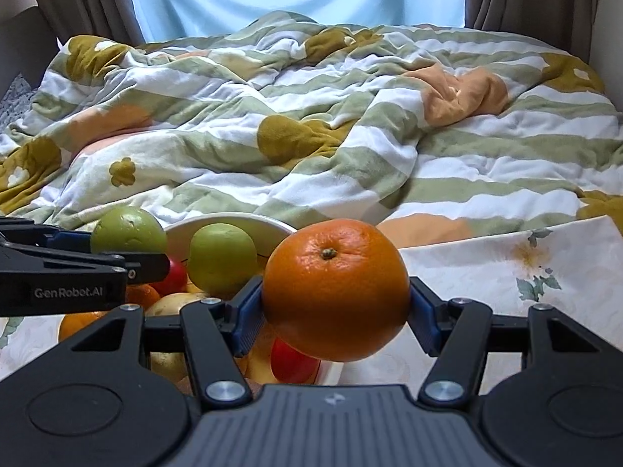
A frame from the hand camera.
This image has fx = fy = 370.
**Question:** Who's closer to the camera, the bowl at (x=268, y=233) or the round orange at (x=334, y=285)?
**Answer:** round orange

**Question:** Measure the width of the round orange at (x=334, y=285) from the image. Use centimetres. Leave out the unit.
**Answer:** 4.9

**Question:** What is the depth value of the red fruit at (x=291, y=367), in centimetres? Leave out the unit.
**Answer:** 20.0

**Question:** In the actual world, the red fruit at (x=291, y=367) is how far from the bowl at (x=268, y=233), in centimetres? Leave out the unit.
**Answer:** 10.1

